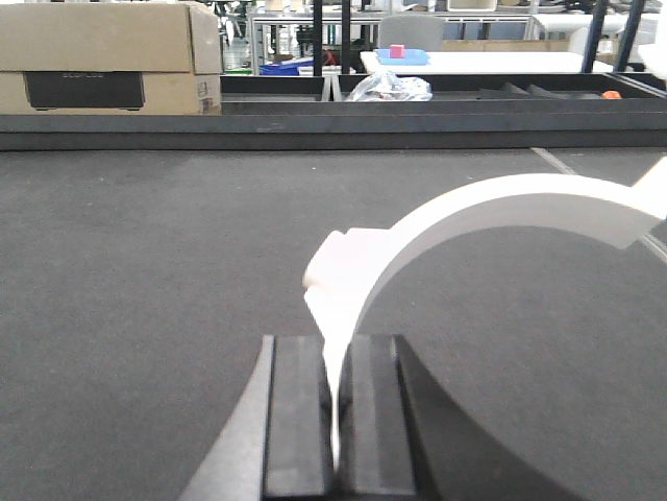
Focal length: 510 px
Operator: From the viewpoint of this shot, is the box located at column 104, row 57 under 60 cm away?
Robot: No
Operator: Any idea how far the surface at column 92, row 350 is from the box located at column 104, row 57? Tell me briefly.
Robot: Best guess: 76.6 cm.
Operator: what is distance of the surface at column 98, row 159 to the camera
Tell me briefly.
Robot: 110.2 cm.
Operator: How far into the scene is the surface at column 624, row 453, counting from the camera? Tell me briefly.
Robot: Roughly 41.9 cm.
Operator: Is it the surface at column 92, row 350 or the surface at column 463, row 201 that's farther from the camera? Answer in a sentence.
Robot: The more distant is the surface at column 92, row 350.
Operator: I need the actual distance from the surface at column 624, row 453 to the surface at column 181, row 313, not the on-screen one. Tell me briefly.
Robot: Around 46.2 cm.
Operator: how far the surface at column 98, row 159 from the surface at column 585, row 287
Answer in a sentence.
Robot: That's roughly 95.9 cm.
